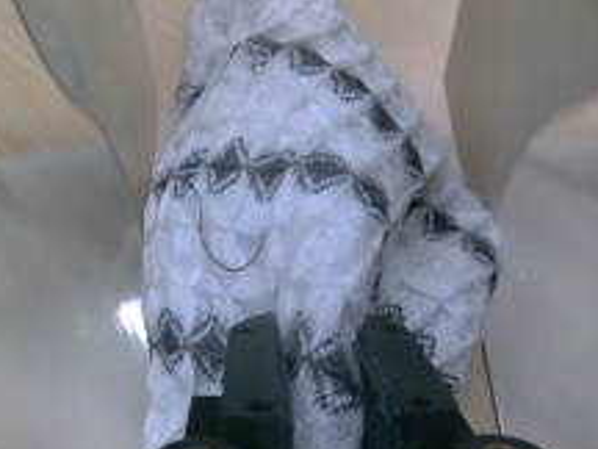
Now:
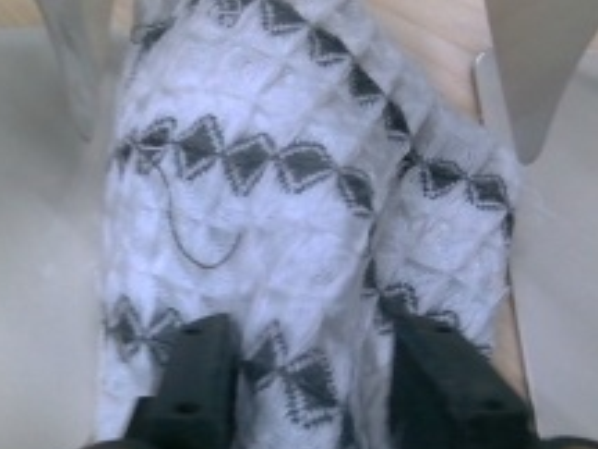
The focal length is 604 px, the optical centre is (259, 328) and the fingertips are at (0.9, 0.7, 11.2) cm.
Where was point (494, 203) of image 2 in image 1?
[485, 258]
